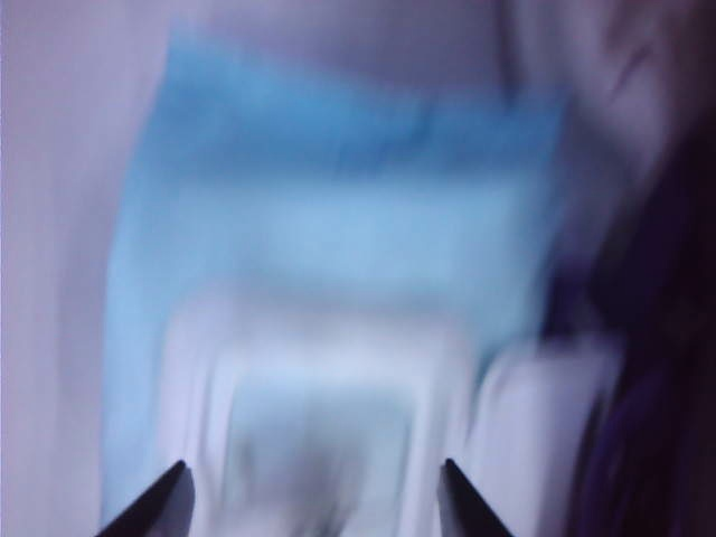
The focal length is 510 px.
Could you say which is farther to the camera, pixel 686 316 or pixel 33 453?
pixel 33 453

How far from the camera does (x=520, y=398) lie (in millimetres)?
155

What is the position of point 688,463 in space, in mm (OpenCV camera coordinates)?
(79, 48, 125)

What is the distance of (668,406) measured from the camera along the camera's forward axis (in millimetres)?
133

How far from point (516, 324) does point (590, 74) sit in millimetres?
72

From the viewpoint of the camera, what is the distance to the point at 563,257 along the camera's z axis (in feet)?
0.507

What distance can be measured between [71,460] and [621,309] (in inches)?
7.54

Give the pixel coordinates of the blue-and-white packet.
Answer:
(336, 291)

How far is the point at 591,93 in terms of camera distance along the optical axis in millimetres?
136

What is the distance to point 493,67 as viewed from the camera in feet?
0.585

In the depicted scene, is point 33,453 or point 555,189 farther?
point 33,453

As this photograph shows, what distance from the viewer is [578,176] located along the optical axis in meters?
0.148

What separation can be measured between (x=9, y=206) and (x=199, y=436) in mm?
100

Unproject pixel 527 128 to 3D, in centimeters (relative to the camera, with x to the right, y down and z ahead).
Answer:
(4.8, -4.1, 15.0)

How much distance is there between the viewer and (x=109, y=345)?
173 millimetres

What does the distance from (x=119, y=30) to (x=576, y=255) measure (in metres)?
0.162

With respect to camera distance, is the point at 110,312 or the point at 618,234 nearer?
the point at 618,234

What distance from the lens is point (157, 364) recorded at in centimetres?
17.1
